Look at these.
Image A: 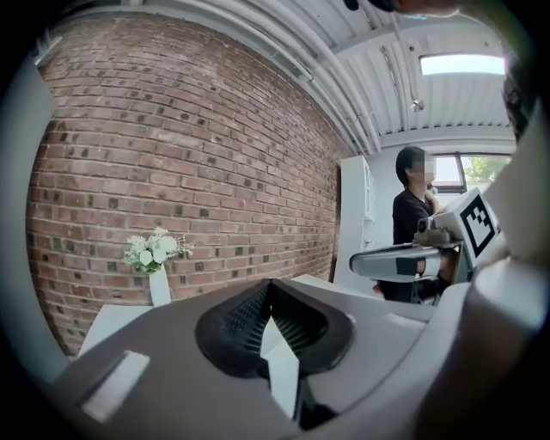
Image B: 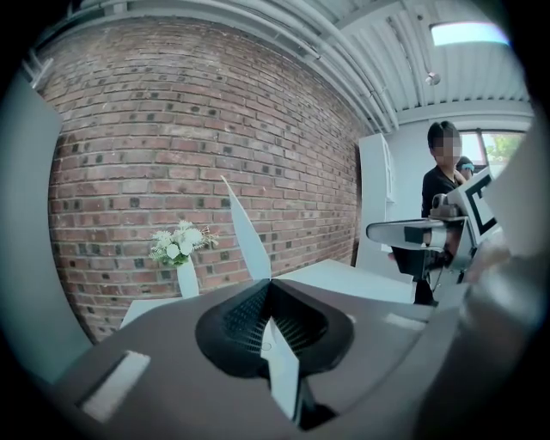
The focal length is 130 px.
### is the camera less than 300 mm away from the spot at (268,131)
no

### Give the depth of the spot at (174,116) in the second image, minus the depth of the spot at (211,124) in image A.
-130 mm

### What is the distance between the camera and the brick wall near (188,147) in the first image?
452 mm

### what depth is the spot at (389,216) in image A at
1746 mm

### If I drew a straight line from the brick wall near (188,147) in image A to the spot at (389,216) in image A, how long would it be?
2663 mm

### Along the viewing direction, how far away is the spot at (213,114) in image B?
462 mm

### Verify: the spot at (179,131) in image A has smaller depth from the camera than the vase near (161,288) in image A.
no

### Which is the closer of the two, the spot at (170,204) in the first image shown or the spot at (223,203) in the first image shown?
the spot at (170,204) in the first image shown

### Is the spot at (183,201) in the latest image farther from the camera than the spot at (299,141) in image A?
no

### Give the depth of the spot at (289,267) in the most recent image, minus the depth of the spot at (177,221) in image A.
326 mm

